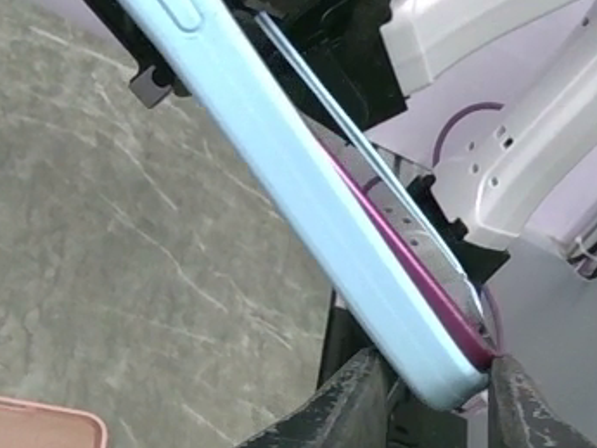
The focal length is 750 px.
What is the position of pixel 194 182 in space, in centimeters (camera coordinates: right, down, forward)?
(-8.2, -3.4, 66.8)

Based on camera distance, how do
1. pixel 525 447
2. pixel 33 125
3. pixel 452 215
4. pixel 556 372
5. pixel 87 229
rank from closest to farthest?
pixel 525 447
pixel 452 215
pixel 87 229
pixel 33 125
pixel 556 372

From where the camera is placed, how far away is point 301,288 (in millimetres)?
624

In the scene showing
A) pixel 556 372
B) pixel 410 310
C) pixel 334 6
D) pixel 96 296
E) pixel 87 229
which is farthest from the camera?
pixel 556 372

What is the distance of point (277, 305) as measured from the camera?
0.60 metres

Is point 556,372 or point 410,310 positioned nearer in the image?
point 410,310

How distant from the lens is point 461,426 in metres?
0.57

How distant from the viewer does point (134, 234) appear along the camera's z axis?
59.3 cm

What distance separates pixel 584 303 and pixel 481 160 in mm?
390

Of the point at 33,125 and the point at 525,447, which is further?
the point at 33,125

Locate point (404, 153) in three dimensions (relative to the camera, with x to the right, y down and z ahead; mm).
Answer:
(122, -80, 852)

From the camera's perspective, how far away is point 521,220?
493mm

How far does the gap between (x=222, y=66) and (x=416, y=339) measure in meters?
0.05

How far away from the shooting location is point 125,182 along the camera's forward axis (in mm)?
631

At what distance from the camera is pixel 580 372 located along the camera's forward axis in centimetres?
69.7

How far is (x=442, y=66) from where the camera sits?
365 mm

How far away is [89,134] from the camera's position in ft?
2.15

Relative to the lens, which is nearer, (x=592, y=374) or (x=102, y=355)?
(x=102, y=355)

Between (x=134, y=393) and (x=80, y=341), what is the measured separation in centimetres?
4.7

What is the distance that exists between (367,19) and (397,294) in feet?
0.76

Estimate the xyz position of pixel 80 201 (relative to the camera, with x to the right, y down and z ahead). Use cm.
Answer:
(-15.4, -1.5, 59.6)

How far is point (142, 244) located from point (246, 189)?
13.0 cm

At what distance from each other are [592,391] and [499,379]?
0.64m
